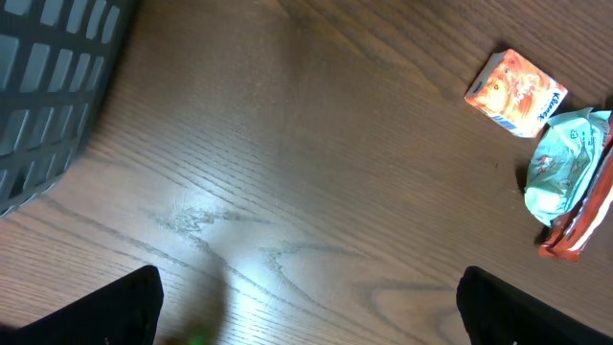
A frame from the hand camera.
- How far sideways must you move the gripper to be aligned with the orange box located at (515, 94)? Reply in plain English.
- 19.0 cm right to line up with the orange box.
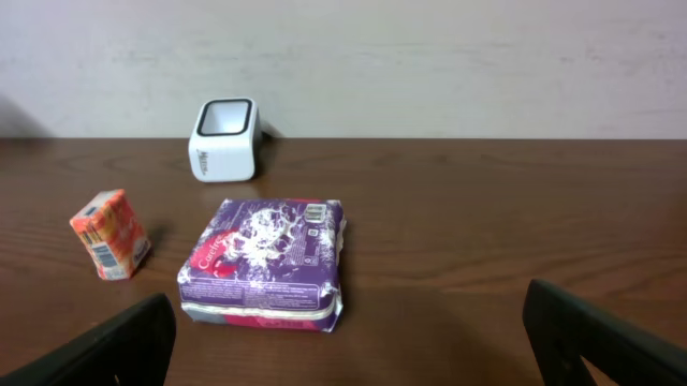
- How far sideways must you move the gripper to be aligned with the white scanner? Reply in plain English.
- 15.5 cm left to line up with the white scanner.
